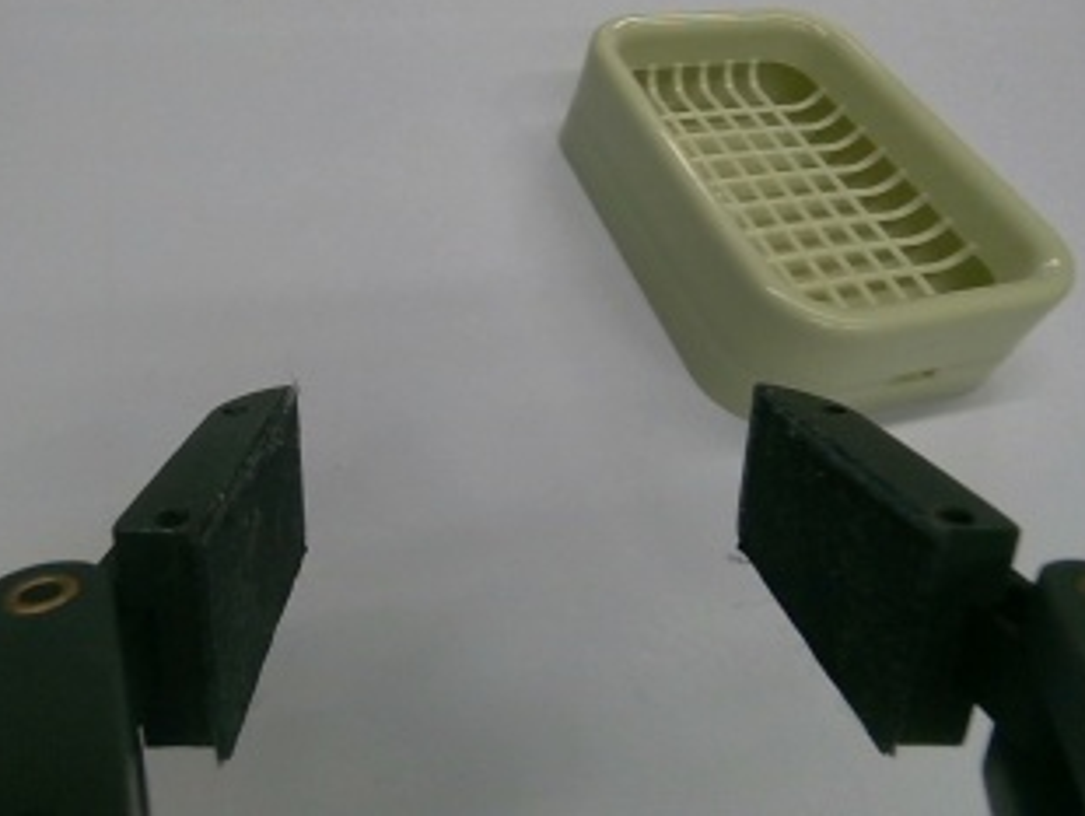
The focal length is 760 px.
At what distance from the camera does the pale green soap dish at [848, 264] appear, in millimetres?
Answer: 188 millimetres
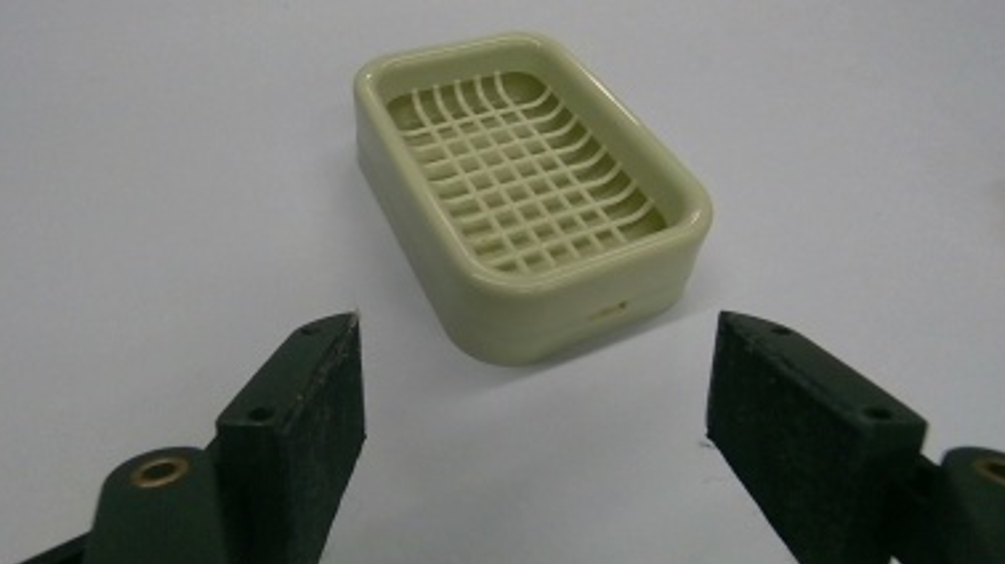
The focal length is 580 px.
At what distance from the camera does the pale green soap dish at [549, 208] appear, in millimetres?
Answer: 197 millimetres
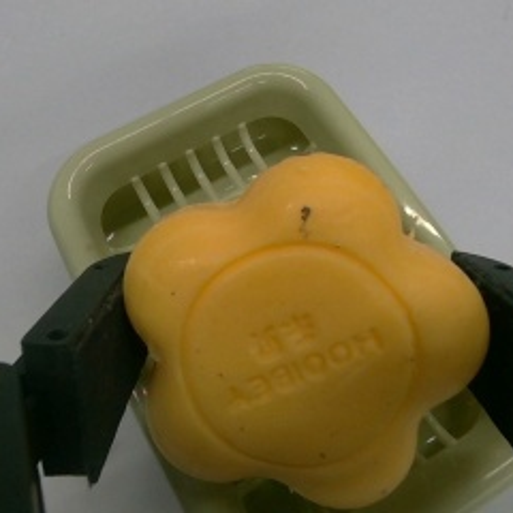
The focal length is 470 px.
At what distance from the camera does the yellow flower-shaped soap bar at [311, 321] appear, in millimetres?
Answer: 69 millimetres
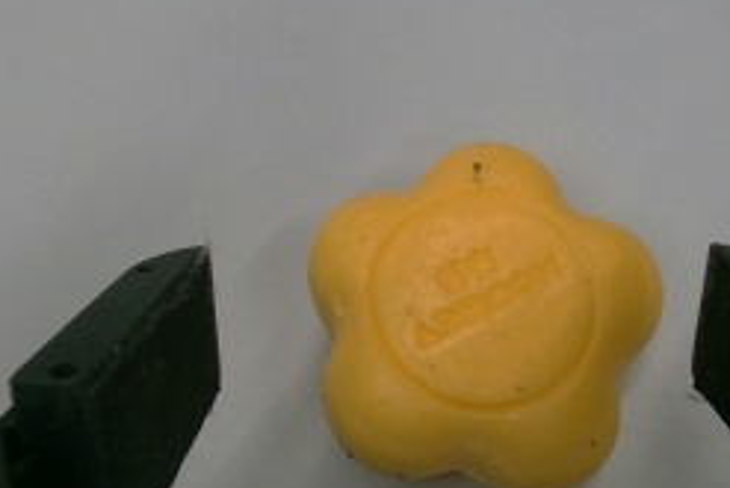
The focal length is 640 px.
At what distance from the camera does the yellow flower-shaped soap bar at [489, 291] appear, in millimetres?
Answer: 108 millimetres
